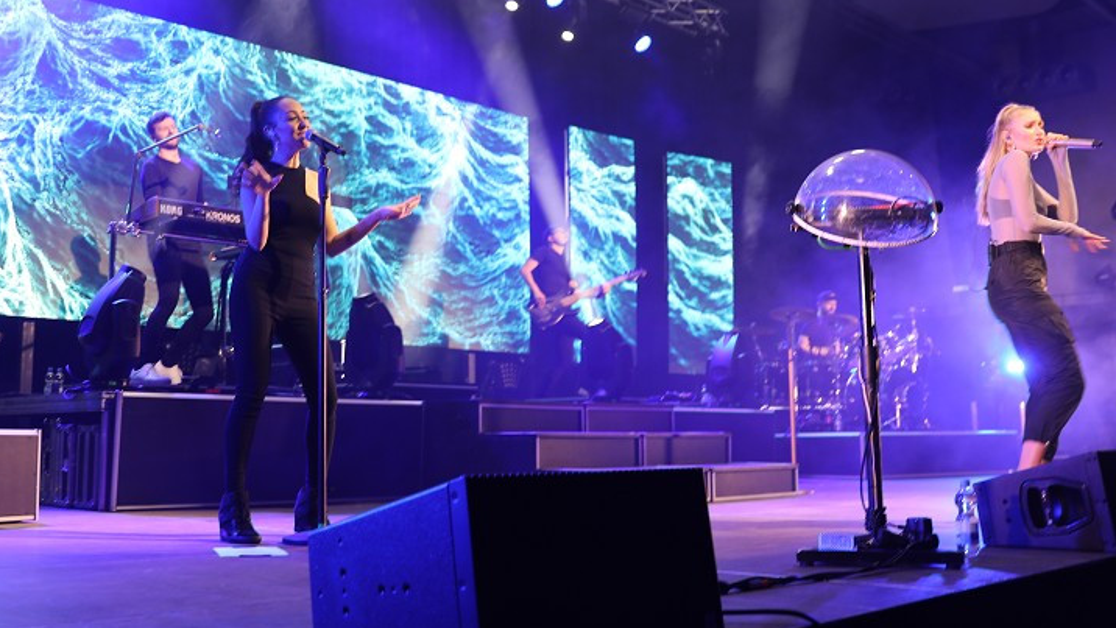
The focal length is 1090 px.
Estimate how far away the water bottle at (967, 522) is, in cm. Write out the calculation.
Edges: (963, 479), (973, 557)
Actual size ~ 26.0 cm
Size in the image = sqrt((973 - 963)**2 + (557 - 479)**2) = 79 px
Distance = focal length * actual size / size in the image = 1090 * 26.0 / 79 = 358.7 cm
